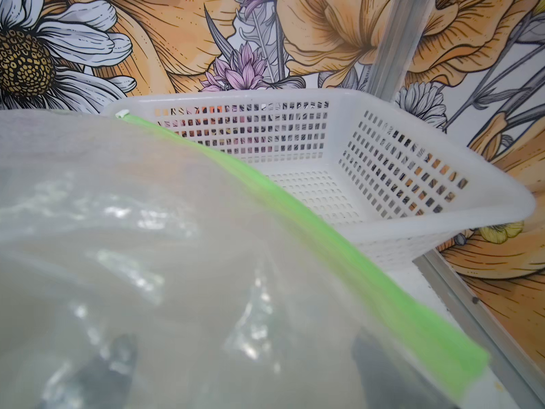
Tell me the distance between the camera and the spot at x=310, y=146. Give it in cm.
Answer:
38.0
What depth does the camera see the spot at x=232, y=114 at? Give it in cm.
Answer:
33.1
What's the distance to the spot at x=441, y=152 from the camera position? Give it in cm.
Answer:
23.5
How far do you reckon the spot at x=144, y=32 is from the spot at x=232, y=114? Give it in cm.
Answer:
17.1
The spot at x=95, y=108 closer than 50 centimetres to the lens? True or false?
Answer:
True
